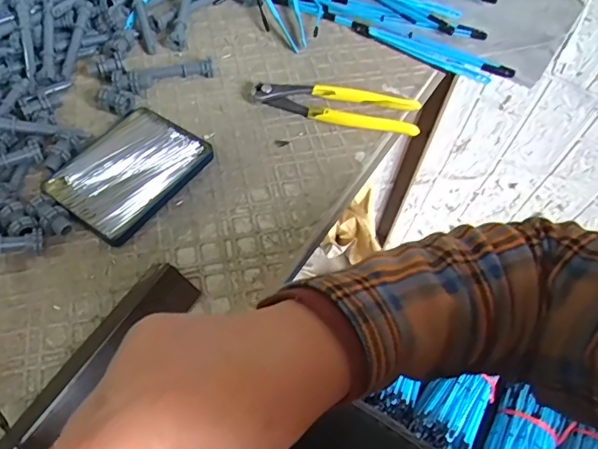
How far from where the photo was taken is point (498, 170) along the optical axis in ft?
2.863

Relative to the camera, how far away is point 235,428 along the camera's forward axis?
17.3 cm

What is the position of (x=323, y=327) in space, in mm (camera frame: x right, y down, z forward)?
(11, 46, 214)

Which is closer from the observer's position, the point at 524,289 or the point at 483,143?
the point at 524,289

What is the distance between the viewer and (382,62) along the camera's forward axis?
53.3cm

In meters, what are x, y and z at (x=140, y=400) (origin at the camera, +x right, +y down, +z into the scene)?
(-0.054, 0.060, 0.162)

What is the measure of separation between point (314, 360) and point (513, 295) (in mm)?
125

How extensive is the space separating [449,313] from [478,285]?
29mm

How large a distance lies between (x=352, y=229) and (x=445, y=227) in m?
0.234

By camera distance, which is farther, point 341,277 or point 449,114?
point 449,114

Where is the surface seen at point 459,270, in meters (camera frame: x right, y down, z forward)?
(0.085, 0.024, 0.263)

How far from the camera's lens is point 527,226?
11.84 inches

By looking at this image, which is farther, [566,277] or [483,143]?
[483,143]

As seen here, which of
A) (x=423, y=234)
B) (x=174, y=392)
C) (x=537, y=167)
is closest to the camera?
(x=174, y=392)

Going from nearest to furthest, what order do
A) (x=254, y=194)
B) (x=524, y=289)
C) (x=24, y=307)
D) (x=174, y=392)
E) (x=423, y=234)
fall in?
(x=174, y=392) < (x=524, y=289) < (x=24, y=307) < (x=254, y=194) < (x=423, y=234)

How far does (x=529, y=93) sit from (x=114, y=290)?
0.658m

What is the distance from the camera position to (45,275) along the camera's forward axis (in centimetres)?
36.8

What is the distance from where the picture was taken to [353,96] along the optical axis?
489 millimetres

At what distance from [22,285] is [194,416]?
266mm

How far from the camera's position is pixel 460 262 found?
10.51 inches

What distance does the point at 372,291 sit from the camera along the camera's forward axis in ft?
0.758

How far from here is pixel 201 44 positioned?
0.535 metres

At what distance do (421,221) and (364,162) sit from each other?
2.144 feet
